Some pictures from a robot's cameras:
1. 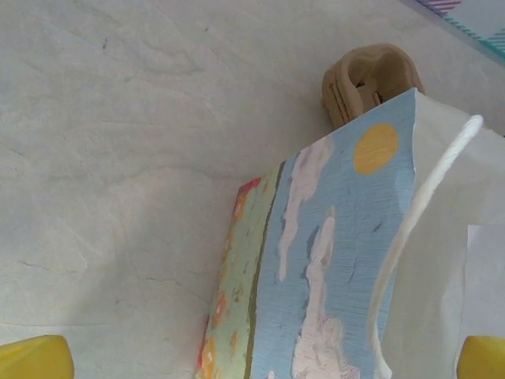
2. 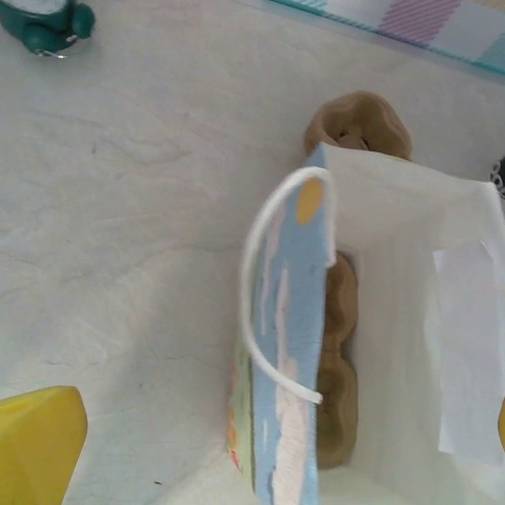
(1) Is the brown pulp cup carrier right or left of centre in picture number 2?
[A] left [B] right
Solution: B
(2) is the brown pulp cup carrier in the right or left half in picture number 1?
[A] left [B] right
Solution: B
